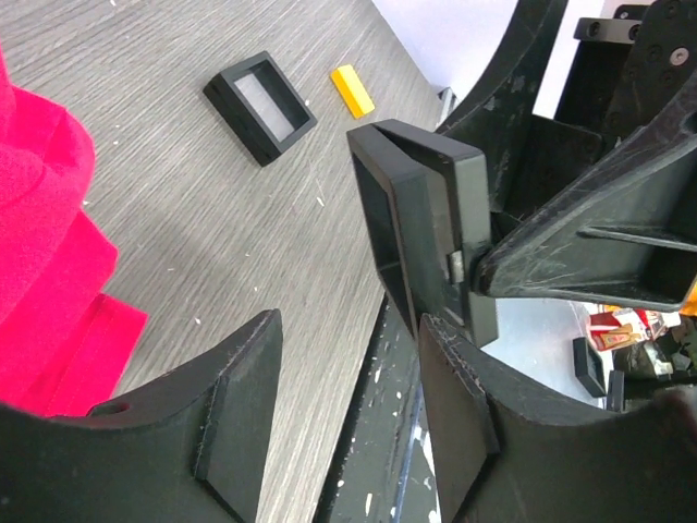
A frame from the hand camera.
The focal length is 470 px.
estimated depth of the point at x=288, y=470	28.5 cm
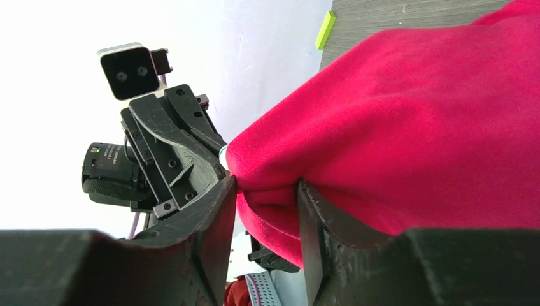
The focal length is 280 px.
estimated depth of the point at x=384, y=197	13.0 cm
